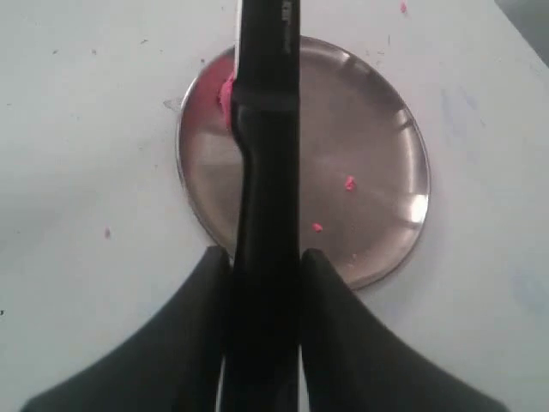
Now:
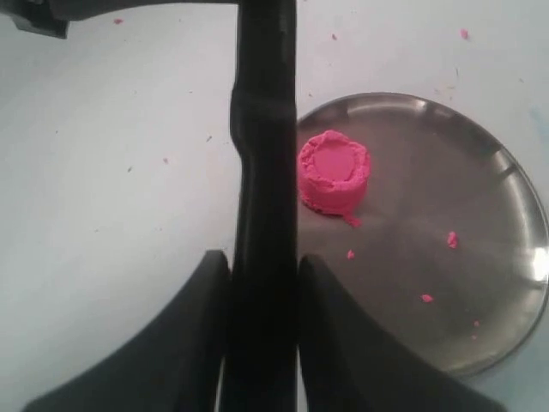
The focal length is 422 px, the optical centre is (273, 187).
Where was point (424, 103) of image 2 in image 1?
[347, 56]
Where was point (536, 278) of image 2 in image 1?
[413, 219]
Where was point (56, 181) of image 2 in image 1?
out of view
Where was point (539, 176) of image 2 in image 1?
[432, 137]
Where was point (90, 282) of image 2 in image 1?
out of view
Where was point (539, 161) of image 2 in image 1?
[435, 125]
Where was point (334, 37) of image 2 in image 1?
out of view
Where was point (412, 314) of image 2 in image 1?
[303, 237]
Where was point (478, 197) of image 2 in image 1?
[377, 147]
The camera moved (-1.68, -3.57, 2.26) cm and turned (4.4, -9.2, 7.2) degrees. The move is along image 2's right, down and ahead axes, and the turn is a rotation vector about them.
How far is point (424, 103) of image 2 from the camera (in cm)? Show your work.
Match in image 1: (347, 56)
Lens distortion: small
Without the rotation = (347, 56) rotated by (-4.4, 9.2, -7.2) degrees = (401, 74)
Disparity in y = 74 - 103 = -29 px
Pixels from centre = 74 - 187 = -113 px
Depth = (focal length * move down - pixels from centre * move ahead) / disparity = (422 * (-3.57) - (-113) * 2.26) / (-29) = (-1506.54 - (-255.38)) / (-29) = -1251.16 / (-29) = 43.1 cm
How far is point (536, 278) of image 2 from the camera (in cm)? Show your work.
Match in image 1: (413, 219)
Lens distortion: small
Without the rotation = (413, 219) rotated by (-4.4, 9.2, -7.2) degrees = (500, 232)
Disparity in y = 232 - 278 = -46 px
Pixels from centre = 232 - 187 = 45 px
Depth = (focal length * move down - pixels from centre * move ahead) / disparity = (422 * (-3.57) - 45 * 2.26) / (-46) = (-1506.54 - 101.7) / (-46) = -1608.24 / (-46) = 35.0 cm
